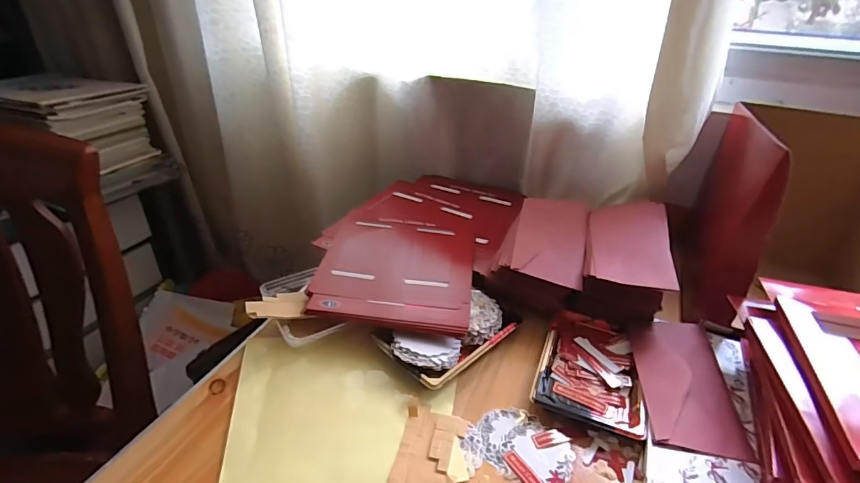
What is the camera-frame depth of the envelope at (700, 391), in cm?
48.9
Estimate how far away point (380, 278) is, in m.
0.621
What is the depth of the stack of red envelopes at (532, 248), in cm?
62.5
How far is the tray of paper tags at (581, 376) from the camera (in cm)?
51.3
